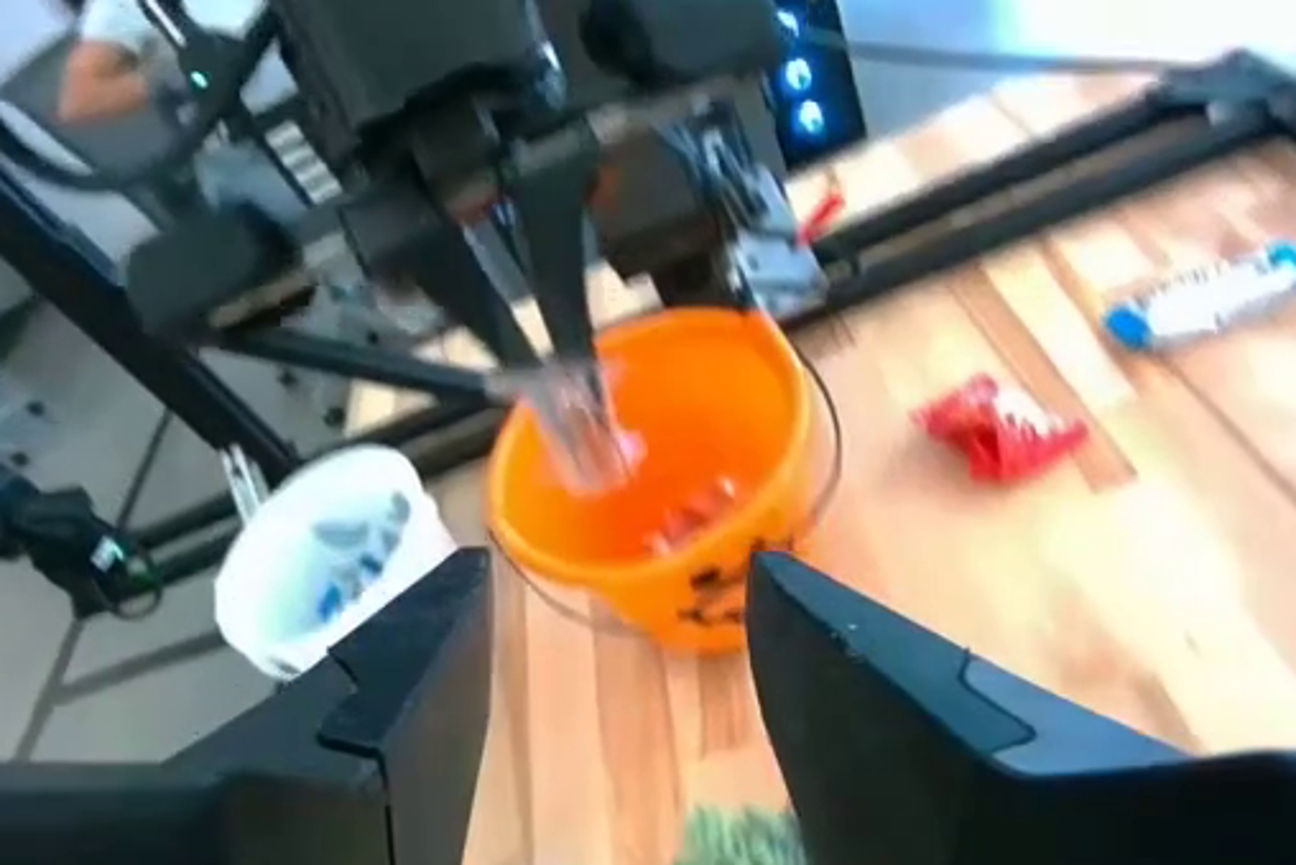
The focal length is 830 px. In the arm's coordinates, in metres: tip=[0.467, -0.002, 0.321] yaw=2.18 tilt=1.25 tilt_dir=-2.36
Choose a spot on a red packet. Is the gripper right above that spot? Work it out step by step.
Red packet: at (988, 419)
Going straight down, the gripper lands: below the picture
Error right in the picture ~ 0.105 m
Error up in the picture ~ 0.277 m
Picture right, in the arm's axes = (cos(yaw), sin(yaw)) = (cos(2.18), sin(2.18)) = (-0.572, 0.820)
Picture up, in the arm's axes = (-sin(yaw), cos(yaw)) = (-0.820, -0.572)
Move = error right * picture right + error up * picture up = 0.105 * (-0.572, 0.820) + 0.277 * (-0.820, -0.572) = (-0.287, -0.072) m
Goal = tip + move = (0.467, -0.002) + (-0.287, -0.072) = (0.180, -0.074) m
Length of the move = sqrt((-0.287)**2 + (-0.072)**2) = 0.296 m
Lined up (within 0.02 m)? 0.296 >= 0.02, so no
